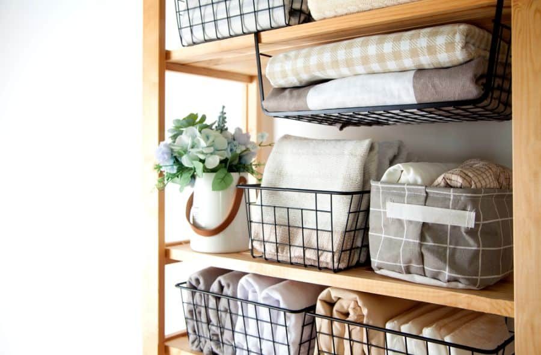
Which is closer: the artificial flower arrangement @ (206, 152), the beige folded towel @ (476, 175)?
beige folded towel
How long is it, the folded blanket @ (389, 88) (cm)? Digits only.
39
